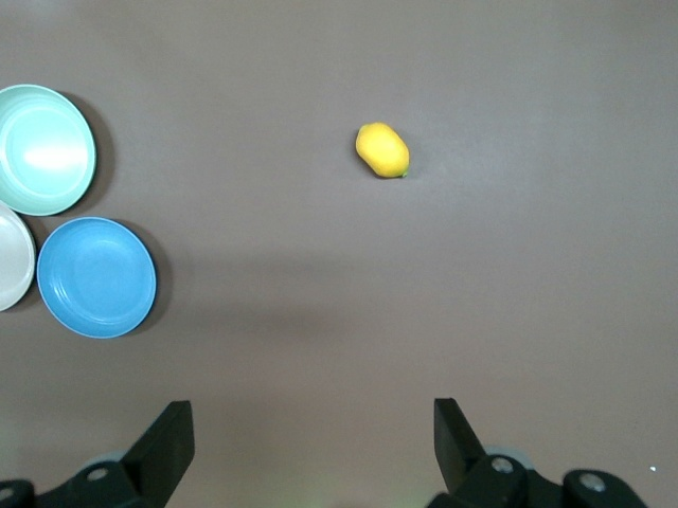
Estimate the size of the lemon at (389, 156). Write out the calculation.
Real size ~ 9.4 cm
Opposite edges: (361, 127), (406, 175)
Size in the image = sqrt((406 - 361)**2 + (175 - 127)**2) = 66 px
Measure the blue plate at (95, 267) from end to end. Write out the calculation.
Real size ~ 19.8 cm
Opposite edges: (52, 233), (140, 321)
Size in the image = sqrt((140 - 52)**2 + (321 - 233)**2) = 124 px
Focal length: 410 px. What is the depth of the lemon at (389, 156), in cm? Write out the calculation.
Distance = focal length * real size / size in the image = 410 * 9.4 / 66 = 58.4 cm
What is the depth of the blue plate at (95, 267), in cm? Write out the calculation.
Distance = focal length * real size / size in the image = 410 * 19.8 / 124 = 65.5 cm
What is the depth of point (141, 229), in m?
0.66
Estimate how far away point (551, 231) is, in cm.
60.6
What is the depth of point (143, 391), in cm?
69.8
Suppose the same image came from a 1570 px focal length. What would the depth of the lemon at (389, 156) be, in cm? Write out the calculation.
Distance = focal length * real size / size in the image = 1570 * 9.4 / 66 = 223.6 cm
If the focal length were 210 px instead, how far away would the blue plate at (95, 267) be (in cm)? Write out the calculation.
Distance = focal length * real size / size in the image = 210 * 19.8 / 124 = 33.5 cm
